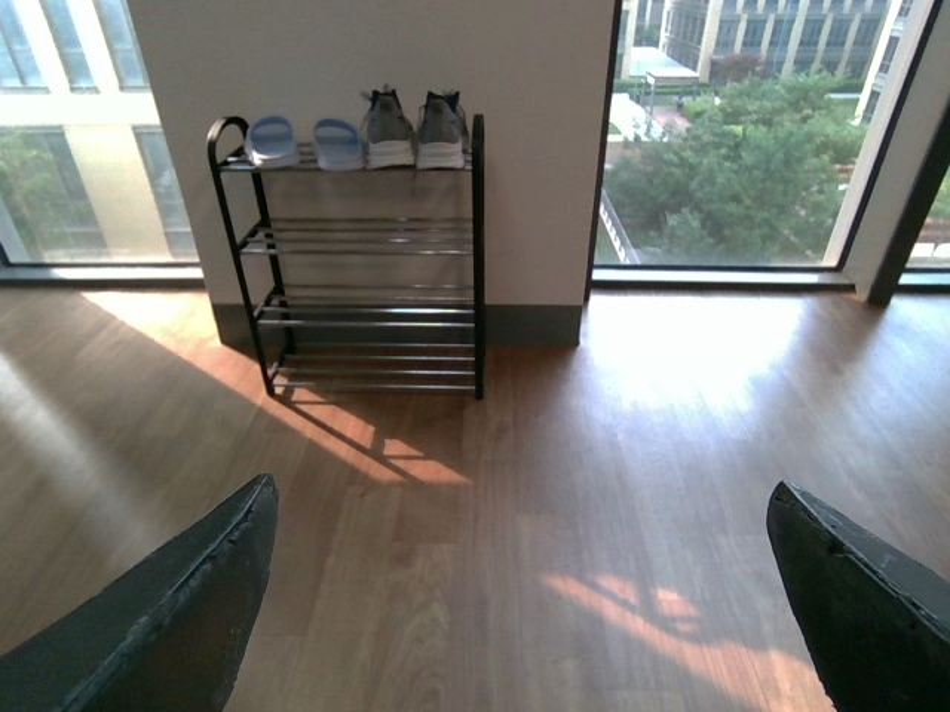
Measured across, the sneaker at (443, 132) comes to 8.7 cm.
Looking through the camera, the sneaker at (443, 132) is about 106.8 cm away.
